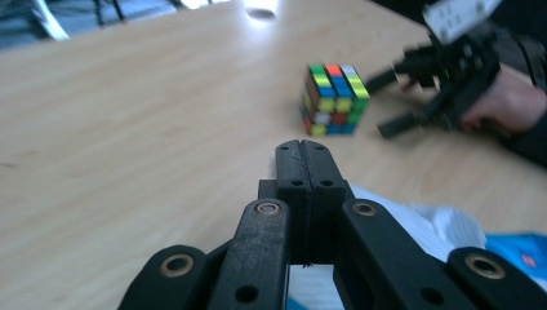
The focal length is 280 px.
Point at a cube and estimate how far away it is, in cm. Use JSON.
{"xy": [334, 96], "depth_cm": 28.2}
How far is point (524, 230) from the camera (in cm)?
27.3
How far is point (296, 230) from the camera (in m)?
0.082
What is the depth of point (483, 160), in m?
0.328
